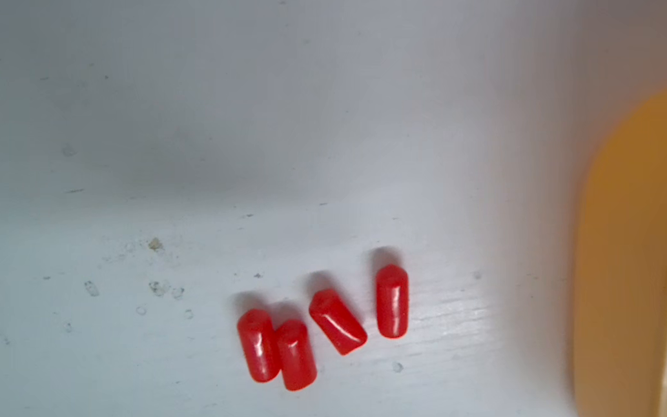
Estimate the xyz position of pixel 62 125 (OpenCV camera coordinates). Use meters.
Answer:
(-0.083, -0.024, 0.144)

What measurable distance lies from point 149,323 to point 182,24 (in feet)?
0.31

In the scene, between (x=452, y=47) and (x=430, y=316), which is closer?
(x=452, y=47)

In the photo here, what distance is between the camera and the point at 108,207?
0.494 feet

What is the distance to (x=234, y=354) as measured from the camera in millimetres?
164

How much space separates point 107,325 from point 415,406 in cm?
11.7

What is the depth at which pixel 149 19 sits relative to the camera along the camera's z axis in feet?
0.45

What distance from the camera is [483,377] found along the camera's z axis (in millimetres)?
165

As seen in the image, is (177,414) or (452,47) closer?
(452,47)

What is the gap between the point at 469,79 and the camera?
0.446 ft

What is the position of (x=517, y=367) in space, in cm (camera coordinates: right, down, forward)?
(7.3, 5.8, 16.3)

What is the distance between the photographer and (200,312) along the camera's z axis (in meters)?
0.16

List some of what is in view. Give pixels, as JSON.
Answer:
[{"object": "box", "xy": [626, 246]}]

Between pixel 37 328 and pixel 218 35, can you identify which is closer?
pixel 218 35

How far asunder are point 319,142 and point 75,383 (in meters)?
0.12

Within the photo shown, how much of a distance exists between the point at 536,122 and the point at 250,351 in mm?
121

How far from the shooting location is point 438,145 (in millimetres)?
142

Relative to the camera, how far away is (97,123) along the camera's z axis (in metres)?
0.14
